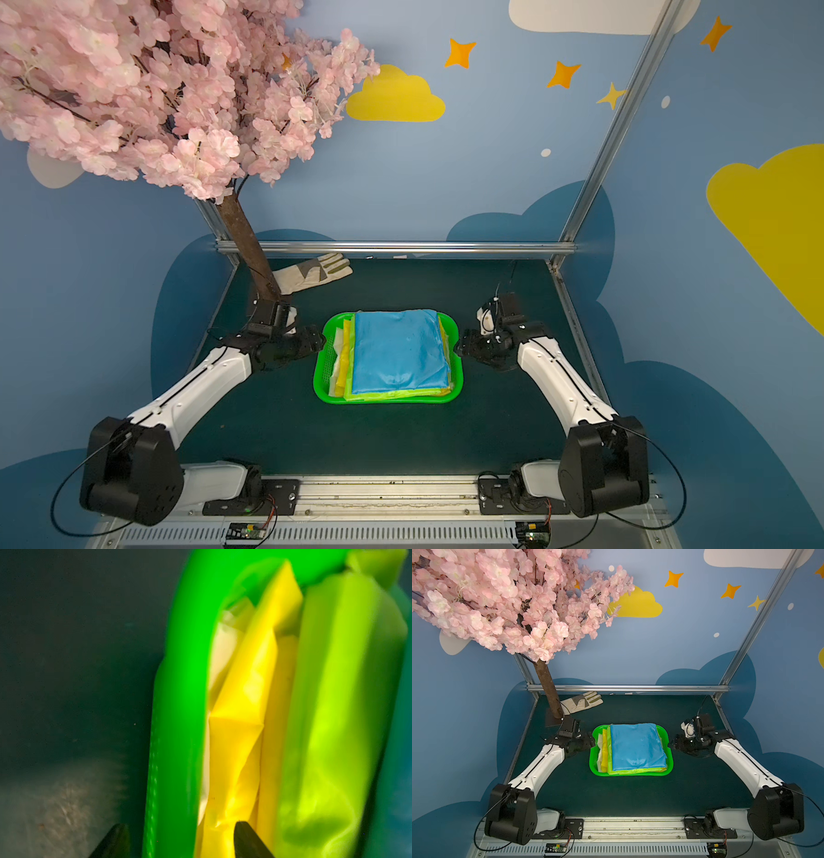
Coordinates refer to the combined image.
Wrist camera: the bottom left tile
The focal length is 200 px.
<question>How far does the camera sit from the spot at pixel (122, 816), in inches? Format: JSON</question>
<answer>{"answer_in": 5.5}</answer>
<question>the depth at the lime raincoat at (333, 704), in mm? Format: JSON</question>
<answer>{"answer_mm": 98}</answer>
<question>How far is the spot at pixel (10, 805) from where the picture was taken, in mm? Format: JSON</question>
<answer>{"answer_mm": 101}</answer>
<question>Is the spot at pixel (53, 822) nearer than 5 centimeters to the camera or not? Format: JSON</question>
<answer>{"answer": false}</answer>
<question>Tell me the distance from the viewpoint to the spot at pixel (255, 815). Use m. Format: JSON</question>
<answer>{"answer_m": 0.118}</answer>
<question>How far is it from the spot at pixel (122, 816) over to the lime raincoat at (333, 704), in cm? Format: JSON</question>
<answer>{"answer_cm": 14.8}</answer>
